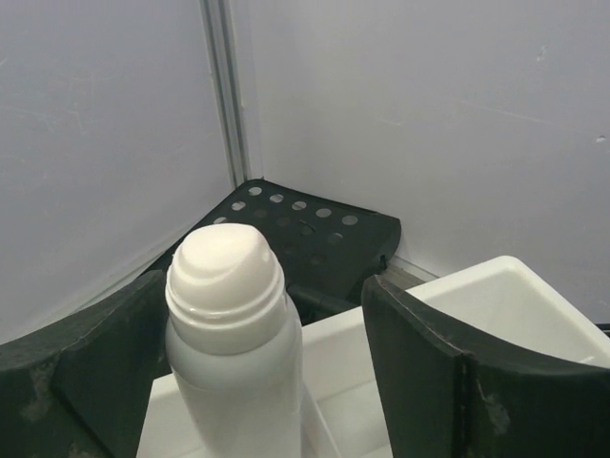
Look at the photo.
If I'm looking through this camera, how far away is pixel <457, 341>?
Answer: approx. 8.7 cm
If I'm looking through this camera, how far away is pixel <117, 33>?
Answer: approx. 49.5 cm
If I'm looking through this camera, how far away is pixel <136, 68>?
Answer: approx. 53.2 cm
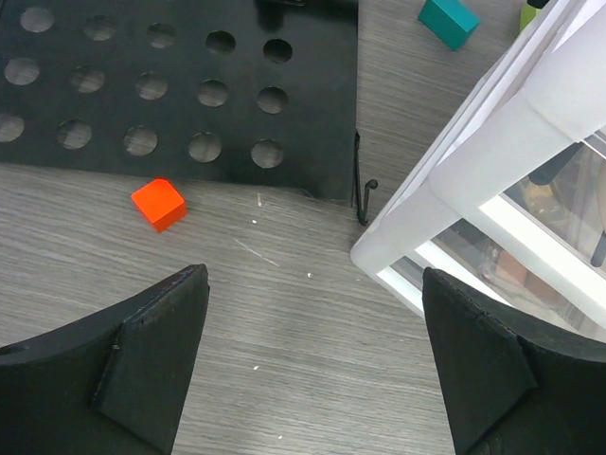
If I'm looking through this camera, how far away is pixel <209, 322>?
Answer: approx. 27.2 cm
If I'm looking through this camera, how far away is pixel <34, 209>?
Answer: approx. 27.7 cm
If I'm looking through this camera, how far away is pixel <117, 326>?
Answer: approx. 9.0 cm
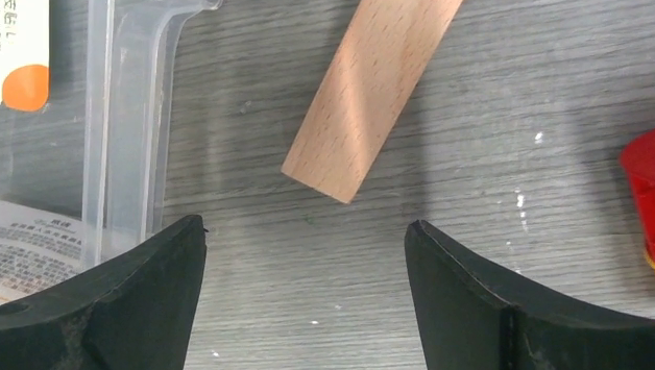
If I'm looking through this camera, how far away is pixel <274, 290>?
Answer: approx. 17.0 cm
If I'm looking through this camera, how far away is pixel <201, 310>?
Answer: approx. 17.7 cm
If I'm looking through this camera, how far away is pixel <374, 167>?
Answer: approx. 15.0 cm
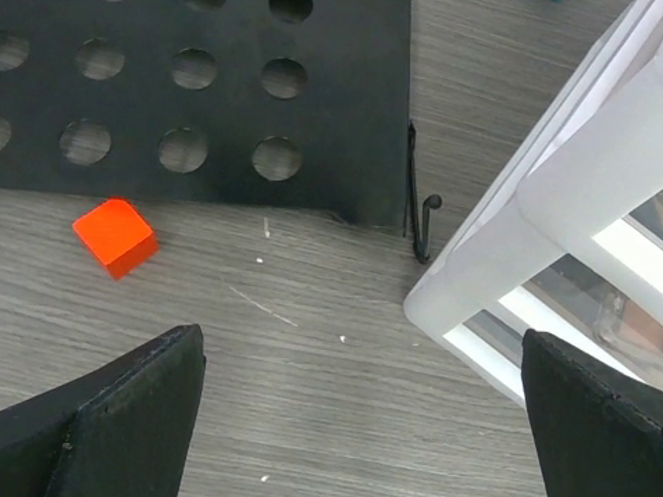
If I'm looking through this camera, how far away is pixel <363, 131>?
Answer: approx. 29.3 cm
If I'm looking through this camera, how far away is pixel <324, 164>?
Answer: approx. 28.5 cm
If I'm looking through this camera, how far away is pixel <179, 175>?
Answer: approx. 27.9 cm
